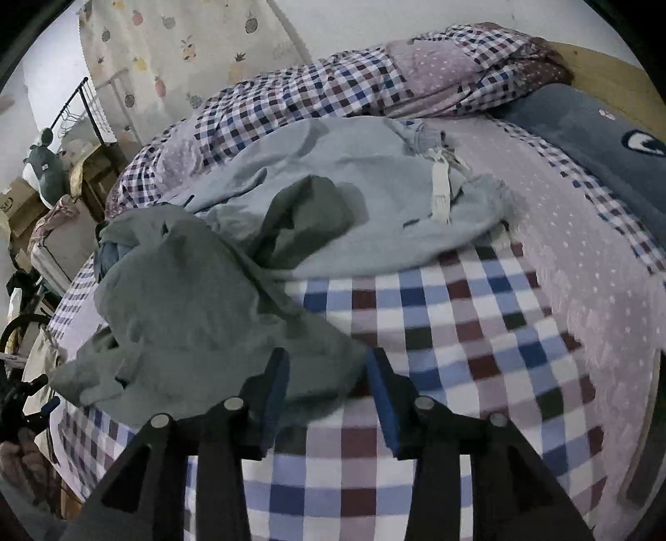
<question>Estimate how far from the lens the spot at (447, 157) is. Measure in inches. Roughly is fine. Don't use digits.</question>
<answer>fifteen inches</answer>
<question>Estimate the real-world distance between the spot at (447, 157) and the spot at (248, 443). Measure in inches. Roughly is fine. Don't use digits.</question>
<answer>nineteen inches</answer>
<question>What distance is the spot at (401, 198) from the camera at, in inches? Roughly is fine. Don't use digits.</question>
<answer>thirteen inches</answer>
